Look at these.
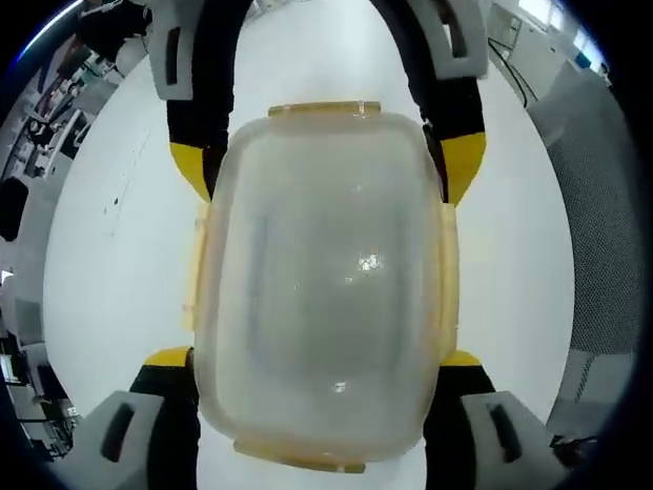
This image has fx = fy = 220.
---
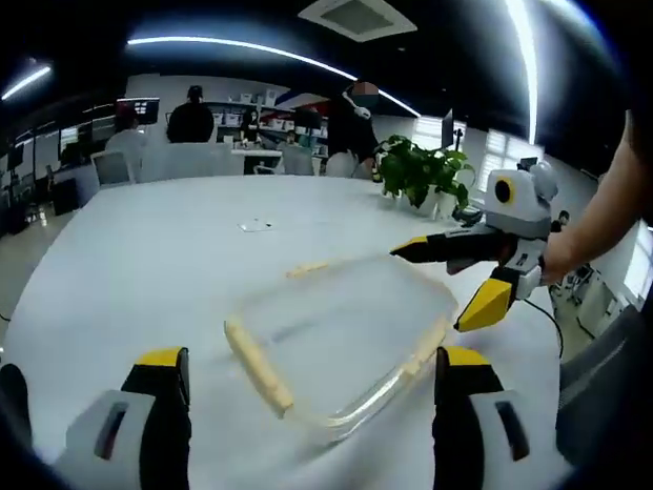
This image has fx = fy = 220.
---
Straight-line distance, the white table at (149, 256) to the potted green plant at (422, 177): 75.6 centimeters.
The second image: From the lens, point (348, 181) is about 118.8 centimeters away.
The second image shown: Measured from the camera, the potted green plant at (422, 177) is 67.2 centimeters away.
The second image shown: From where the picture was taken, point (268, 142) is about 458.1 centimeters away.
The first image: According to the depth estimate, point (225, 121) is 8.6 centimeters from the camera.
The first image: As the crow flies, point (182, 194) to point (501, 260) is 30.7 centimeters.
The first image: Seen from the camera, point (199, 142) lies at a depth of 8.5 centimeters.
